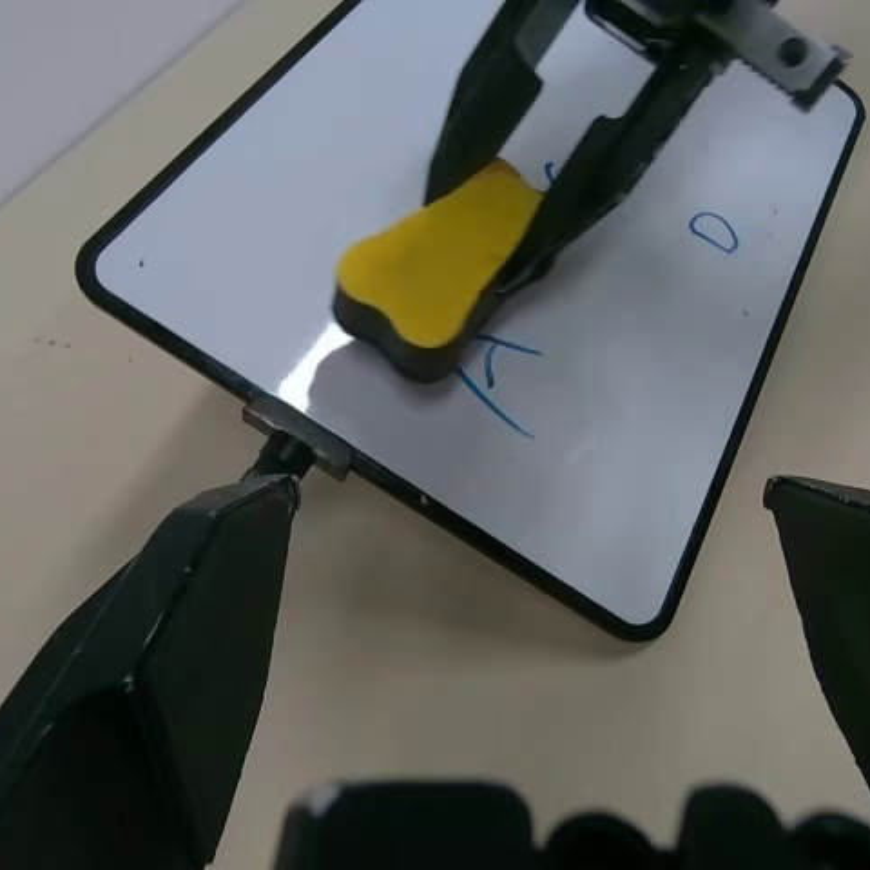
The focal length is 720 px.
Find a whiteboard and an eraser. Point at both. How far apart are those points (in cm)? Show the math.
Whiteboard: pixel (657, 363), depth: about 22.0 cm
Eraser: pixel (435, 270), depth: about 18.1 cm
Difference across the image: about 6.9 cm
Depth difference = 22.0 - 18.1 = 3.9 cm
Straight-line distance = sqrt(difference across the image^2 + depth difference^2) = sqrt(6.9^2 + 3.9^2) = 7.9 cm
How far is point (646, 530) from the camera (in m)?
0.199
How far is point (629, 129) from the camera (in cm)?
18.5
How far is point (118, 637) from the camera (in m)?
0.062
